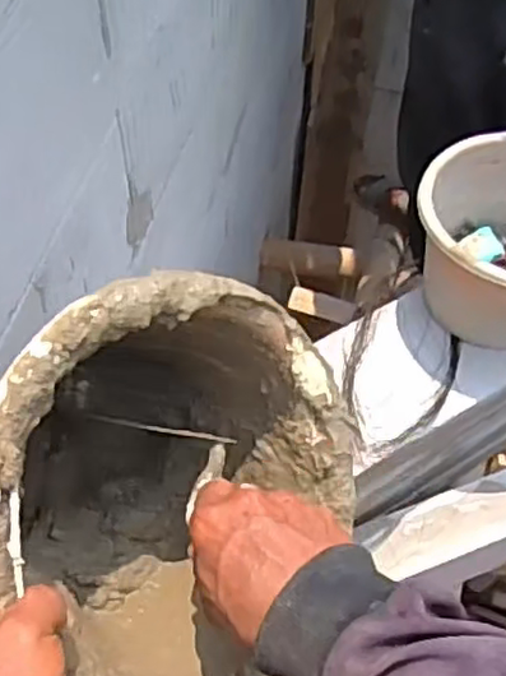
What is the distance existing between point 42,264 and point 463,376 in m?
0.716

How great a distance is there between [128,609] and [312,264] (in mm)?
1464

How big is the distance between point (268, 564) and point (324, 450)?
0.138 meters

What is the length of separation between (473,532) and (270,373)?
0.878m

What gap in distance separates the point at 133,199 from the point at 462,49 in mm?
584

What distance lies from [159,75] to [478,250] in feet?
1.990

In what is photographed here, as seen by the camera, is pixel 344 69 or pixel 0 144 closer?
pixel 0 144

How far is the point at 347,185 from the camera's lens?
2211 millimetres

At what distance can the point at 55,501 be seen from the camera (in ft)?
1.850

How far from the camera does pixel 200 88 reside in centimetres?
108.5

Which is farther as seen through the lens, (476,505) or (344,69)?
(344,69)

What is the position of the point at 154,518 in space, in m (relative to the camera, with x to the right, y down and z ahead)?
(-0.070, 0.129, 0.571)

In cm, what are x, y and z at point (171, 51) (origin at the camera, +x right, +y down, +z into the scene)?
(-9.2, -31.7, 92.9)

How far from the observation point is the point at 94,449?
1.889ft

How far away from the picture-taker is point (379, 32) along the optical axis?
192.3 centimetres

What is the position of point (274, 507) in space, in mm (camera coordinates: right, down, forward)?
(11, 89, 425)

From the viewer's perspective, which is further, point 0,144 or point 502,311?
point 502,311

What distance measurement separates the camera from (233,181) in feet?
4.654

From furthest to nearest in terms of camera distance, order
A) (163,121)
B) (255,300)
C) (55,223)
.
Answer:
1. (163,121)
2. (55,223)
3. (255,300)

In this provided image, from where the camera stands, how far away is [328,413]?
0.513 m

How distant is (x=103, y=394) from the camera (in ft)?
1.929

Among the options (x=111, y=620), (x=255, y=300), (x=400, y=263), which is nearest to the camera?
(x=255, y=300)

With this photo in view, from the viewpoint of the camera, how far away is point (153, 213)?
0.993m
